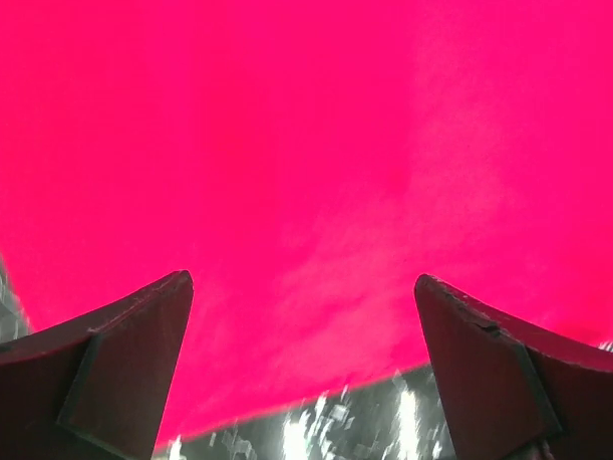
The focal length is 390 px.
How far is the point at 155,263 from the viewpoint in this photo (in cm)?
27.5

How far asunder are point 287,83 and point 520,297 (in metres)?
0.291

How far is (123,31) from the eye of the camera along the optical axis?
242mm

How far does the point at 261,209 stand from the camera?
283mm

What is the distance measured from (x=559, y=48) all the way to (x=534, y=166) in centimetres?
9.7

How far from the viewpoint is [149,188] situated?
26.3 cm

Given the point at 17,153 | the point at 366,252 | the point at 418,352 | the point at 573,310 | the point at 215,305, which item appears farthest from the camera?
the point at 573,310

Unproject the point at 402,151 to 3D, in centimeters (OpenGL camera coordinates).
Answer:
(7.5, 6.1, -30.4)

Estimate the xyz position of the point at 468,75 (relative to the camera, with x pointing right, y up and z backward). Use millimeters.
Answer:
(127, 121, -306)

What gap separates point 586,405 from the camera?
60mm

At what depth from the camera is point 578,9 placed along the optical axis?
31.7 centimetres

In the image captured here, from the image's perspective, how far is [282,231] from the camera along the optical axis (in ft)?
0.959

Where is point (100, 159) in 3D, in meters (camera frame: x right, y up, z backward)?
(-0.133, 0.046, -0.252)

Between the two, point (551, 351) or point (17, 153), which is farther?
point (17, 153)

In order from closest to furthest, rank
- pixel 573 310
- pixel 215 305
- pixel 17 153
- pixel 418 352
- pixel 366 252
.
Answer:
pixel 17 153 → pixel 215 305 → pixel 366 252 → pixel 418 352 → pixel 573 310

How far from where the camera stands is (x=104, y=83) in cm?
24.4

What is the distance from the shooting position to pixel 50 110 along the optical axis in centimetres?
24.0

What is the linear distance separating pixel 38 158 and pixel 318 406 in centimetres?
28.3

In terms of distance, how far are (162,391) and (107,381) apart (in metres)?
0.037

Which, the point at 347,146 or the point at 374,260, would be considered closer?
the point at 347,146

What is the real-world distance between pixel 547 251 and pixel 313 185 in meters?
0.242

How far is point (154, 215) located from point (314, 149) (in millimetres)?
121

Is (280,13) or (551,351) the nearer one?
(551,351)
